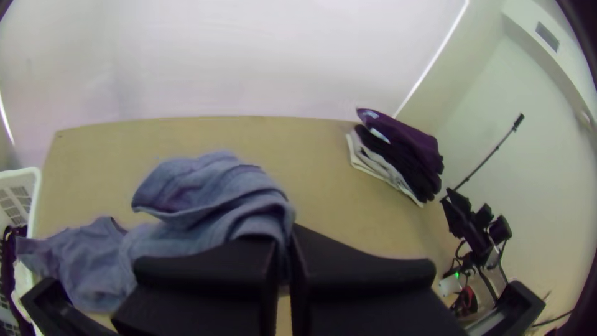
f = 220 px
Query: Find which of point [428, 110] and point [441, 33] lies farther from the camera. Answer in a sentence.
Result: Ranking point [428, 110] and point [441, 33] by depth, the farther comes out as point [428, 110].
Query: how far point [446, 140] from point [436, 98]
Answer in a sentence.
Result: From point [446, 140] to point [436, 98] it is 26.7in.
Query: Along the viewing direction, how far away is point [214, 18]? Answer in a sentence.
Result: Looking through the camera, point [214, 18] is about 16.8in away.
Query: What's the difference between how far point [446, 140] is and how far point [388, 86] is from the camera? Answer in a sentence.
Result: The depth gap between point [388, 86] and the farther point [446, 140] is 26.8in.
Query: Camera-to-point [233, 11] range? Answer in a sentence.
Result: The depth of point [233, 11] is 17.0in.
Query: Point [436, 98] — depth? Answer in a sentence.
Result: The distance from the camera to point [436, 98] comes out to 45.7in.
